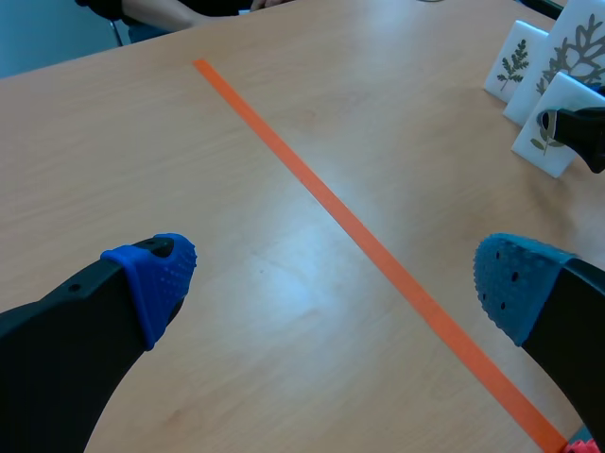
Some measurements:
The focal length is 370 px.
What distance separates point [19, 52] from the camera (millimeters)? -> about 865 millimetres
What distance separates point [342, 270] from the camera (millimeters)? -> about 339 millimetres
What distance separates point [148, 395] from the camera (millimeters)? -> about 274 millimetres
What distance separates point [475, 381] from the camera (millimeters)? -> about 285 millimetres
What distance separates point [447, 150] from the camera (millimeters)? -> about 436 millimetres
